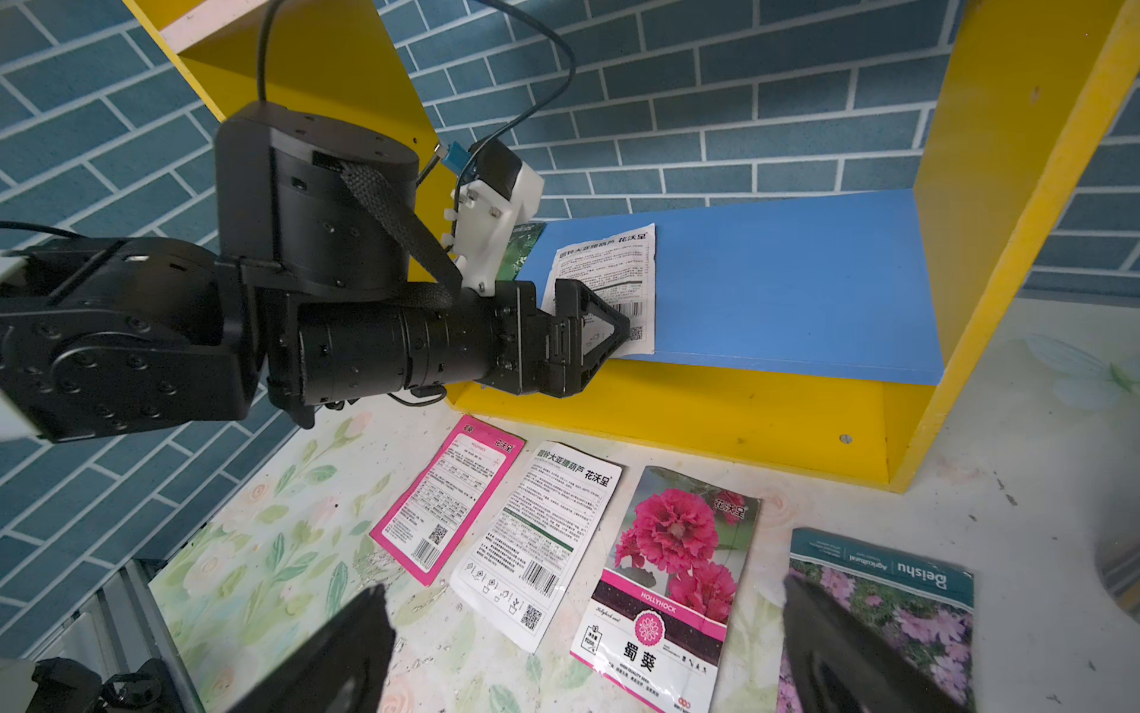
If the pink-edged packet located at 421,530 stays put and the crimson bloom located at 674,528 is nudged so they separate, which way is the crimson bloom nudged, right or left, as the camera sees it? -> Right.
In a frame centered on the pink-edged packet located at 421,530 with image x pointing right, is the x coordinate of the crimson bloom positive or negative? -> Positive.
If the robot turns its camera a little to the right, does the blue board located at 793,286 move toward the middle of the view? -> Yes.
